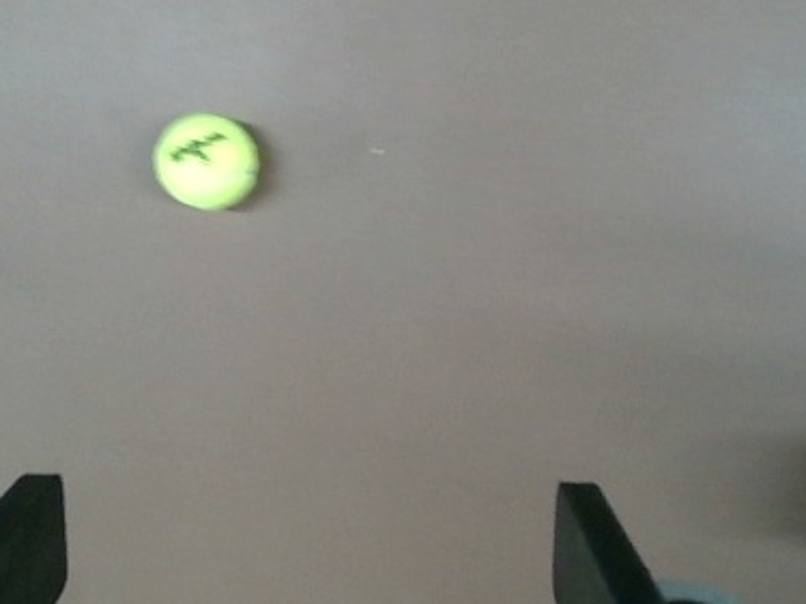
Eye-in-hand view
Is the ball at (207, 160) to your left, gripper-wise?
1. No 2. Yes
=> 2
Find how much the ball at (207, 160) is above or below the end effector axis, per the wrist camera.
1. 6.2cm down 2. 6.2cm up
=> 2
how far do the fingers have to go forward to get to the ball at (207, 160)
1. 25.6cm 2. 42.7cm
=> 2
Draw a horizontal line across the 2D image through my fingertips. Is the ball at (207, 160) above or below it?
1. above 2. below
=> 1
